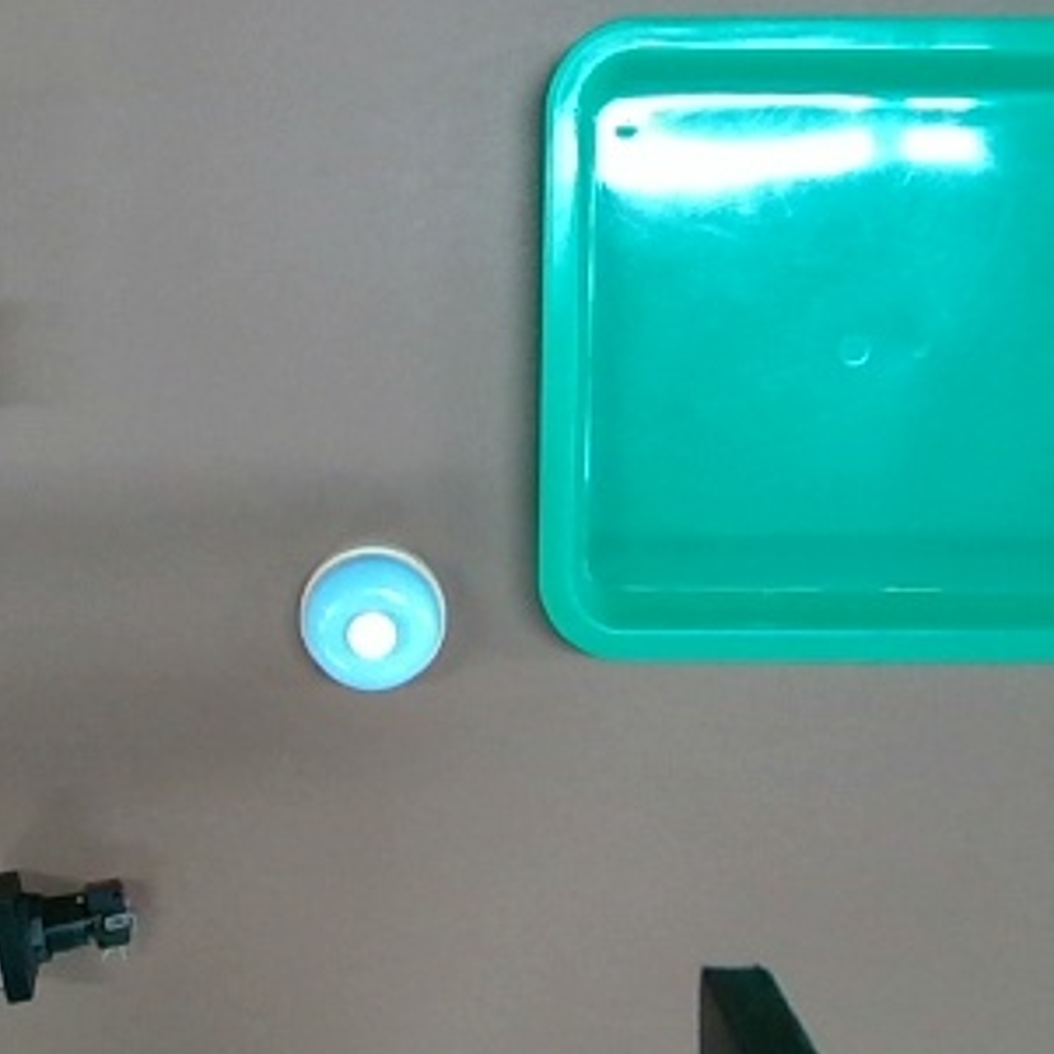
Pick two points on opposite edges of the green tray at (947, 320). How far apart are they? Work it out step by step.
Real size: about 26.2 cm
Opposite edges: (955, 22), (955, 660)
Size in the image = 660 - 22 = 638 px
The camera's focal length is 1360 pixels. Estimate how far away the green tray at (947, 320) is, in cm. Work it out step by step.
Distance from the camera = focal length * real size / size in the image = 1360 * 26.2 / 638 = 55.8 cm
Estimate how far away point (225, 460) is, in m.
0.595
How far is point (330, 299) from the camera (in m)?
0.584
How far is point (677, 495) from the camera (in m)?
0.591
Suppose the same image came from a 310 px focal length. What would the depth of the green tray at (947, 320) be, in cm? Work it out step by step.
Distance from the camera = focal length * real size / size in the image = 310 * 26.2 / 638 = 12.7 cm
